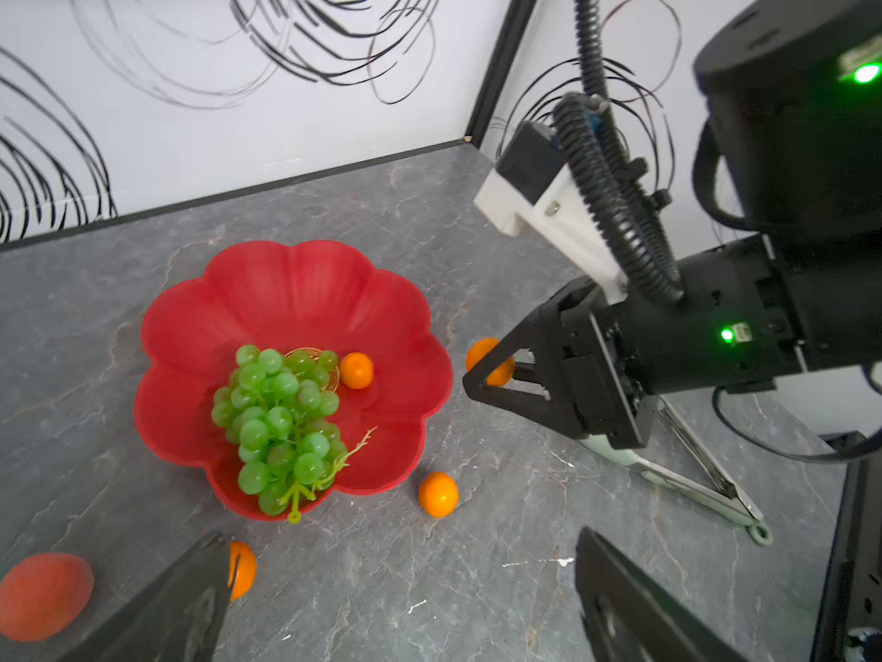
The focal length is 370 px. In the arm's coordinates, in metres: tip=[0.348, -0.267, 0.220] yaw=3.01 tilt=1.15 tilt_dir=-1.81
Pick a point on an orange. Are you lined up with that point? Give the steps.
Orange: pixel (439, 492)
Spot straight below the gripper: (331, 614)
Error right in the picture: about 0.075 m
Error up in the picture: about 0.073 m
Picture right, in the arm's axes = (cos(yaw), sin(yaw)) = (cos(3.01), sin(3.01)) = (-0.991, 0.131)
Picture up, in the arm's axes = (-sin(yaw), cos(yaw)) = (-0.131, -0.991)
Move = error right * picture right + error up * picture up = 0.075 * (-0.991, 0.131) + 0.073 * (-0.131, -0.991) = (-0.084, -0.063) m
Target = tip + move = (0.348, -0.267) + (-0.084, -0.063) = (0.264, -0.330) m
Distance to move = sqrt((-0.084)^2 + (-0.063)^2) = 0.105 m
Lined up (within 0.02 m)? 0.105 >= 0.02, so no
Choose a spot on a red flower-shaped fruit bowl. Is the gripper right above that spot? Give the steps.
Red flower-shaped fruit bowl: pixel (273, 295)
Spot straight below the gripper: (331, 614)
Error right in the picture: about -0.088 m
Error up in the picture: about 0.248 m
Picture right, in the arm's axes = (cos(yaw), sin(yaw)) = (cos(3.01), sin(3.01)) = (-0.991, 0.131)
Picture up, in the arm's axes = (-sin(yaw), cos(yaw)) = (-0.131, -0.991)
Move = error right * picture right + error up * picture up = -0.088 * (-0.991, 0.131) + 0.248 * (-0.131, -0.991) = (0.055, -0.257) m
Target = tip + move = (0.348, -0.267) + (0.055, -0.257) = (0.403, -0.524) m
Distance to move = sqrt(0.055^2 + (-0.257)^2) = 0.263 m
Lined up (within 0.02 m)? 0.263 >= 0.02, so no
